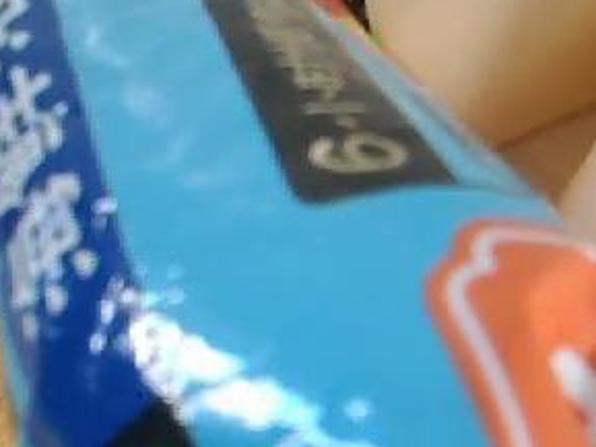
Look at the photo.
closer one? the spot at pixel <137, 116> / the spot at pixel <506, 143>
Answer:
The spot at pixel <137, 116>
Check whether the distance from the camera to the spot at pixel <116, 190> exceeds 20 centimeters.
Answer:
Nope
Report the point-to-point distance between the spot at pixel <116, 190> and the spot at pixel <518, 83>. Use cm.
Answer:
Around 33.6 centimeters
